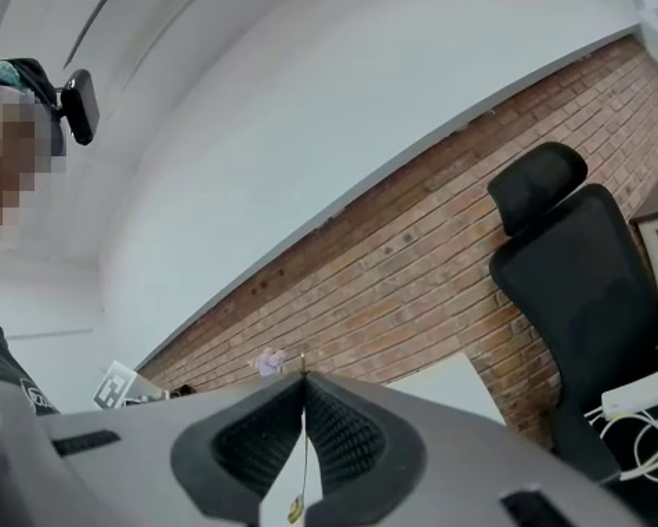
Give the 3D distance separating the spot at (473, 244) and the spot at (296, 332). [m] A rough figure will do.
=> 0.80 metres
What depth would a depth sensor at the camera report for the spot at (473, 244)? [m] A rough figure will do.
=> 0.68 metres
how far the spot at (405, 180) from the spot at (190, 223)
[m] A rough figure will do.
=> 1.14 metres
Which is closer to where the photo was taken from, the spot at (162, 100) or the spot at (296, 332)?
=> the spot at (296, 332)
depth from camera for the spot at (232, 151)
[m] A rough figure will do.
=> 0.94 metres
